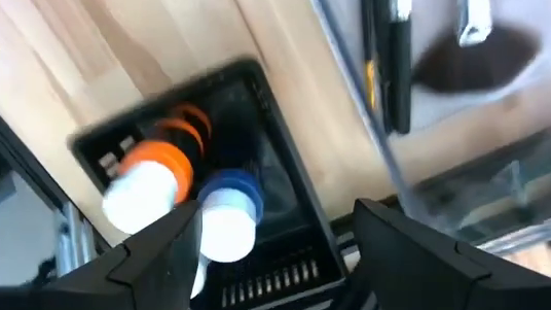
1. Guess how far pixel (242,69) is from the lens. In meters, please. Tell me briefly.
The camera sees pixel (242,69) at a depth of 0.164 meters.
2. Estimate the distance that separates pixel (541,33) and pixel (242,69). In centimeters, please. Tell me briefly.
The vector from pixel (541,33) to pixel (242,69) has a length of 18.4 centimeters.
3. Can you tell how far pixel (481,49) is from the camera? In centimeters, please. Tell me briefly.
The camera is separated from pixel (481,49) by 20.4 centimeters.
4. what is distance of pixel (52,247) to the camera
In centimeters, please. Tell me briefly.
From the viewpoint of this photo, pixel (52,247) is 26.2 centimeters away.
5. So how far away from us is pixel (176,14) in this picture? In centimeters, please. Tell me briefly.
From the lens, pixel (176,14) is about 20.2 centimeters away.
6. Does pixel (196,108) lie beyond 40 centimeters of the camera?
No.
